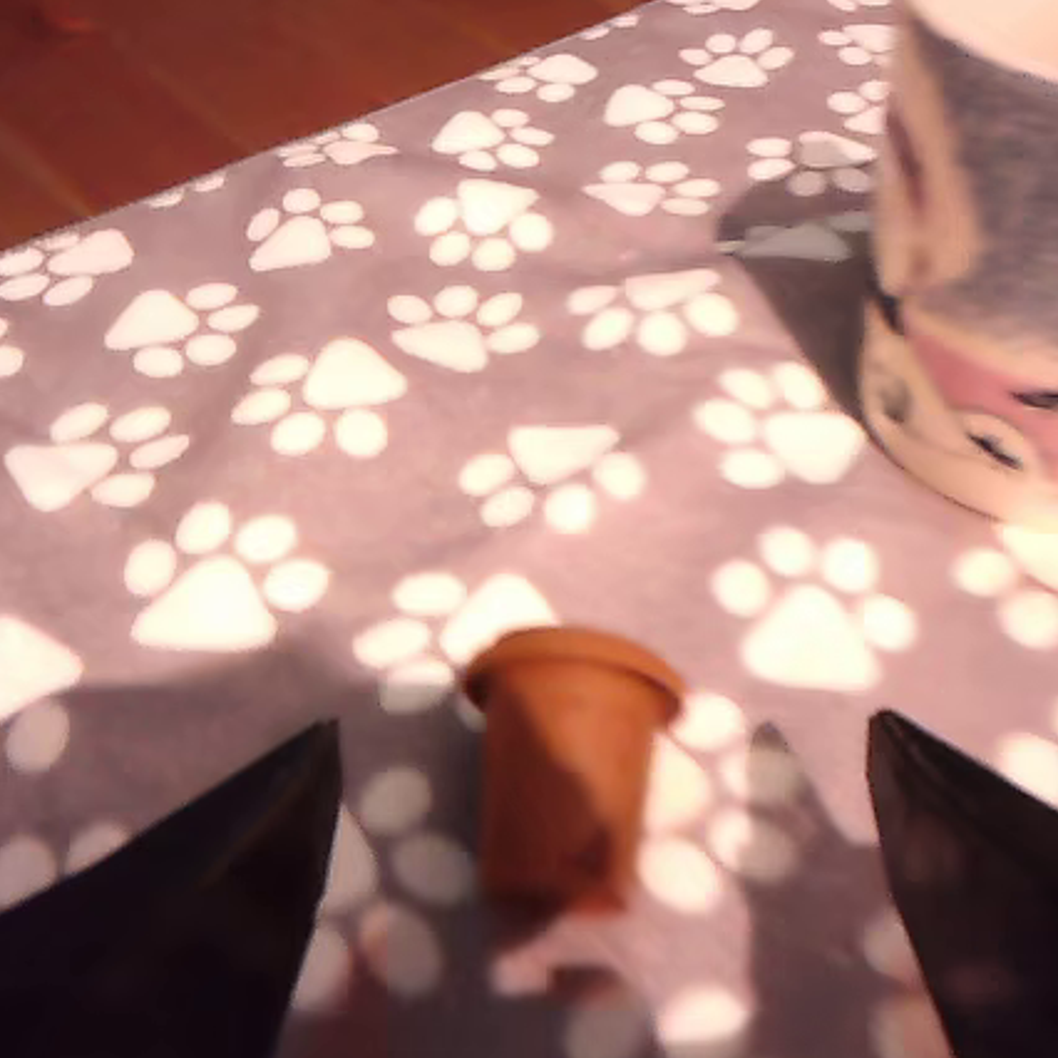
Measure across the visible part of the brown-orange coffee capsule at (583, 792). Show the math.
Physical size ≈ 3.7 cm
Edges: (565, 625), (597, 912)
Size in the image = √((597 − 565)² + (912 − 625)²) = 289 px
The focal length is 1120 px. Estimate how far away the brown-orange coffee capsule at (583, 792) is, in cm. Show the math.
Distance = focal length × physical size / size in the image = 1120 × 3.7 / 289 = 14.3 cm
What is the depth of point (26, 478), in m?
0.209
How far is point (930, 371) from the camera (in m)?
0.187
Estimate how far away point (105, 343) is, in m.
0.239
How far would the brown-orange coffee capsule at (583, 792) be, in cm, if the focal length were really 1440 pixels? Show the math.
Distance = focal length × physical size / size in the image = 1440 × 3.7 / 289 = 18.4 cm
